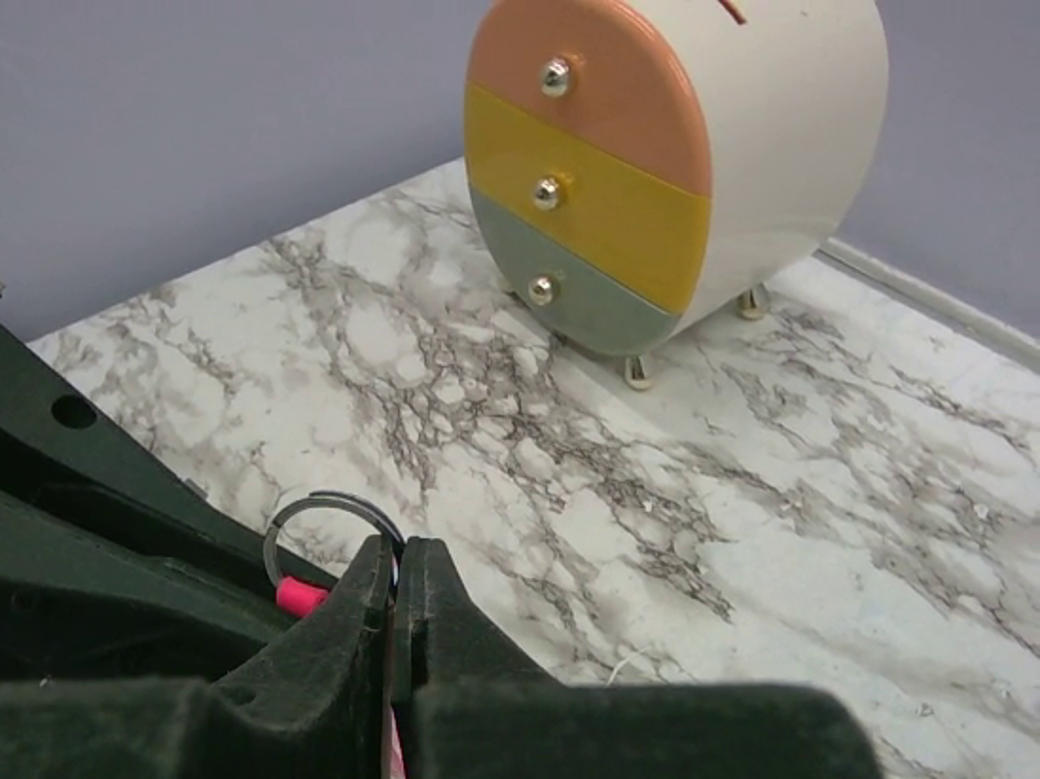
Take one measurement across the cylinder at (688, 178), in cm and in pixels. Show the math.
Real size ≈ 27.0 cm
Edge pixels: (468, 178), (862, 178)
Size in the image = 862 - 468 = 394 px
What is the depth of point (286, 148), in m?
0.735
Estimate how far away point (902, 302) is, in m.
0.601
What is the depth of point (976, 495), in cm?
47.0
